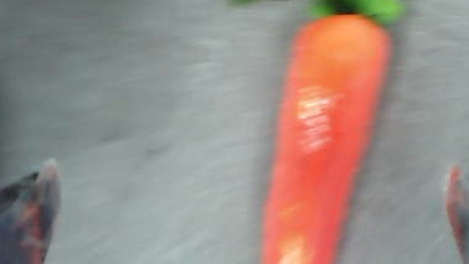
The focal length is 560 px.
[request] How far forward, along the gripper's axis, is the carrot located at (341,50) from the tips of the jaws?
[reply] roughly 4.3 inches
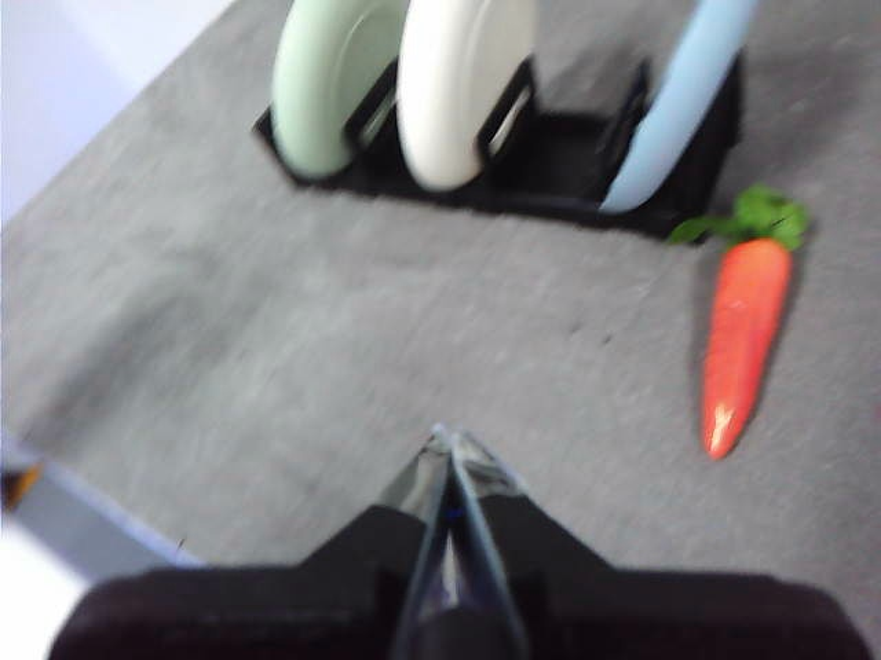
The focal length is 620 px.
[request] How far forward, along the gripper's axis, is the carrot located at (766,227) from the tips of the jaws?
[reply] roughly 11.1 inches
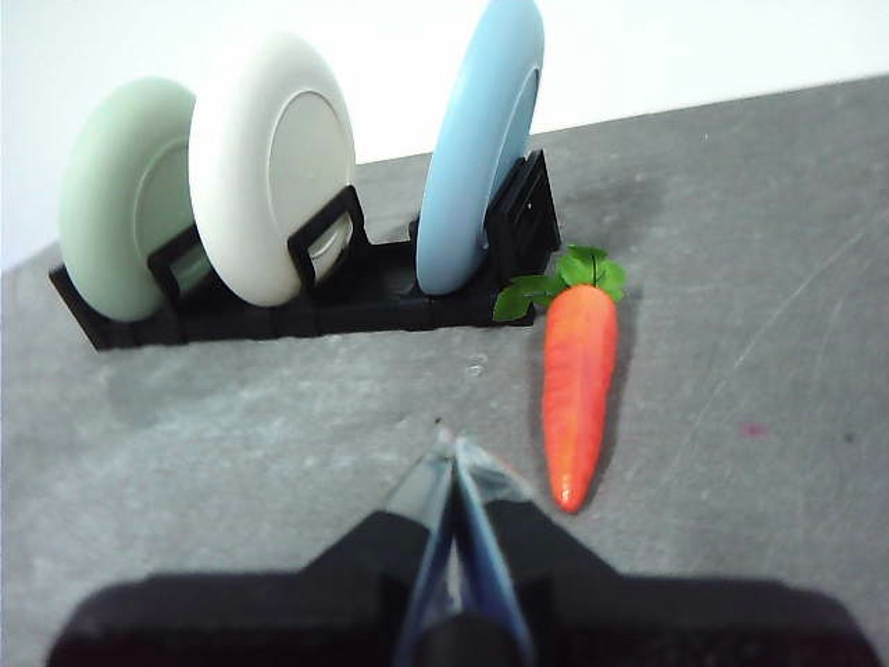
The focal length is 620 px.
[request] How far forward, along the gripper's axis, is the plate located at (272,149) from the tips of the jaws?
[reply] roughly 12.0 inches
